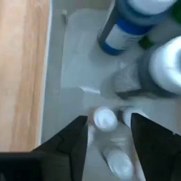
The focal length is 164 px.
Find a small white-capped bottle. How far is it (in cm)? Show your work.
Location: (105, 119)
Edges: (105, 106), (105, 131)
Size in the image = 131 - 106 = 25 px
Physical size ~ 1.9 cm
Distance from the camera = focal length * physical size / size in the image = 164 * 1.9 / 25 = 12.5 cm
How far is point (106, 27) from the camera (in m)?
0.128
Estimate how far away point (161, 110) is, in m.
0.174
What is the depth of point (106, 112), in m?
0.130
